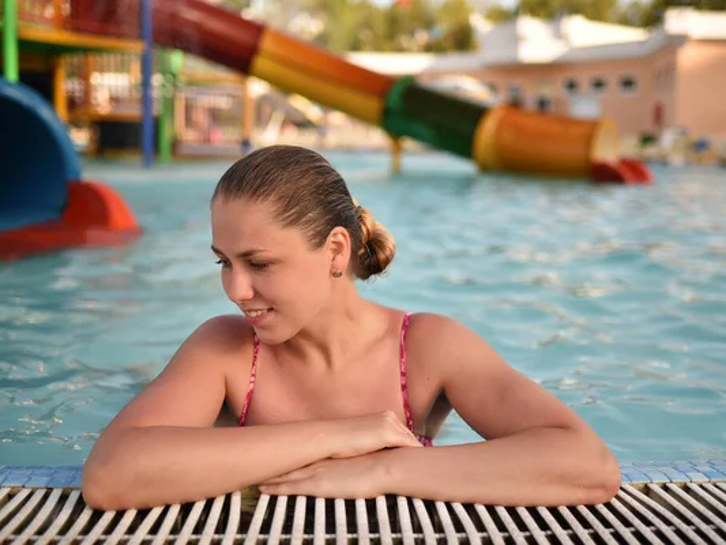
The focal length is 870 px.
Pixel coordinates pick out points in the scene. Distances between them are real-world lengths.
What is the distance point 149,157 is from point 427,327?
1127 centimetres

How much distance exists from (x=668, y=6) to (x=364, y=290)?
28.8 meters

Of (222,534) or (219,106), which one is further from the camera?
(219,106)

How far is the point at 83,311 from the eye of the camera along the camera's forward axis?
14.8 ft

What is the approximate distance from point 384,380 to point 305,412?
8.2 inches

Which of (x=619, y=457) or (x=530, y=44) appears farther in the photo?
(x=530, y=44)

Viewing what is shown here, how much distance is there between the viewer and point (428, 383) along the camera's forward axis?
6.94ft

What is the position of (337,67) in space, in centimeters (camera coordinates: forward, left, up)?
(1232, 37, 290)

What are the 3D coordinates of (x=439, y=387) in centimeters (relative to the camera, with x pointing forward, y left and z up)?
(212, -19, -28)

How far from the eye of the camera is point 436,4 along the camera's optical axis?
143 feet

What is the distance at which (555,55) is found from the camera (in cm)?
2528

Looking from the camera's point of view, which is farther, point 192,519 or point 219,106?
point 219,106

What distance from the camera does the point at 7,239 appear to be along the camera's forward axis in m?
5.91

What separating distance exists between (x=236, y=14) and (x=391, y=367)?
1075 cm

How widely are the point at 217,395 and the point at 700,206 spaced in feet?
28.0

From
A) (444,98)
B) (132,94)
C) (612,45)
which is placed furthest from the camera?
(612,45)

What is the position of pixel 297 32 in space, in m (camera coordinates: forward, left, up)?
(63.76, 4.78, 17.60)

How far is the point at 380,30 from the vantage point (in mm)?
44619

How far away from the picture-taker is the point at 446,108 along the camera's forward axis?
41.3 ft

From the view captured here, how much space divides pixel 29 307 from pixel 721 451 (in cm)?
340

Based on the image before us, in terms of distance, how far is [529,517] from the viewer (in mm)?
1715

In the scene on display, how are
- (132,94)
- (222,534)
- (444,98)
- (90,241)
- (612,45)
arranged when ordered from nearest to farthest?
(222,534) → (90,241) → (444,98) → (132,94) → (612,45)

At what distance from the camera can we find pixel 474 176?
1357cm
